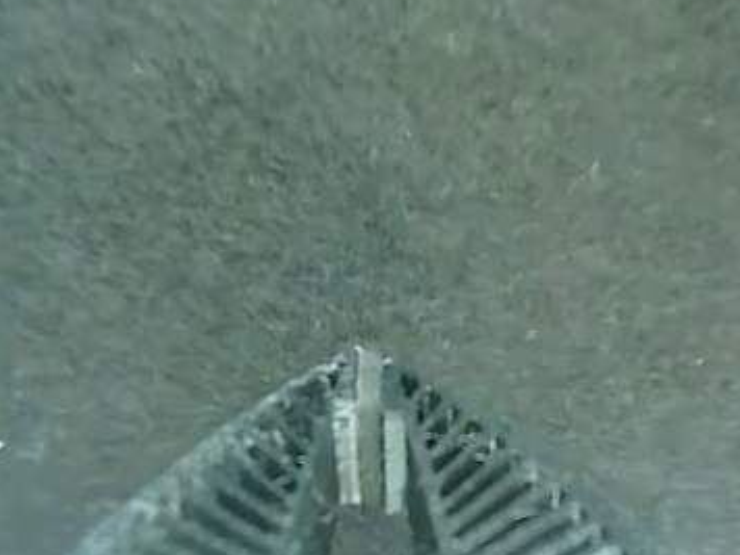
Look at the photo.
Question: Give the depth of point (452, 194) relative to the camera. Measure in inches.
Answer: 5.1

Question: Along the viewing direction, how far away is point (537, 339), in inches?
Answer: 5.2

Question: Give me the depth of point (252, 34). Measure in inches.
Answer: 5.0

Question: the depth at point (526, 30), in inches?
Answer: 4.9

